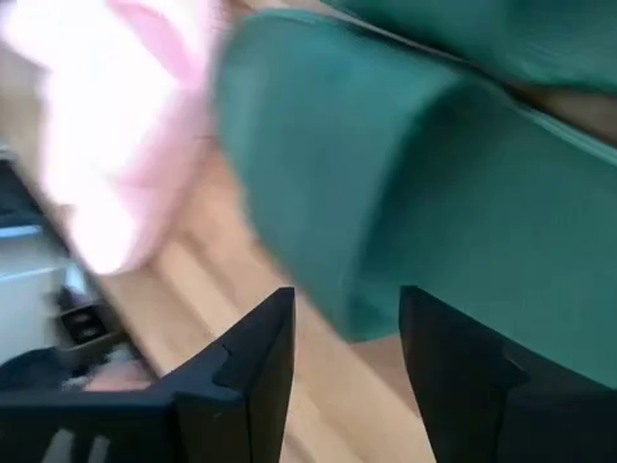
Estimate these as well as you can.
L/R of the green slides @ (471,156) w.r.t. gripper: Right
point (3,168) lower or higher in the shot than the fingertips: Higher
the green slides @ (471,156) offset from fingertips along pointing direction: 5.3 cm
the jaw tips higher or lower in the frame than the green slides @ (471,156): Lower
